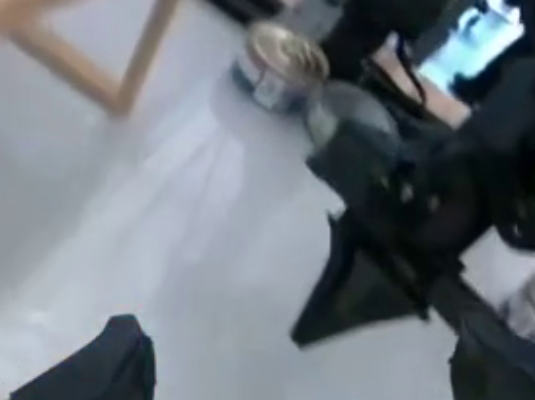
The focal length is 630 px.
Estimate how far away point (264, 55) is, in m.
0.580
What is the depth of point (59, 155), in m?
0.446
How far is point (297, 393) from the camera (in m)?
0.413
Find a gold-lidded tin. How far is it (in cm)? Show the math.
Location: (282, 61)
Edge pixels: (240, 51), (316, 86)
Size in pixels = sqrt((316 - 240)^2 + (86 - 51)^2) = 84 px
Physical size ≈ 7.9 cm
Depth = focal length * physical size / size in pixels = 630 * 7.9 / 84 = 59.2 cm
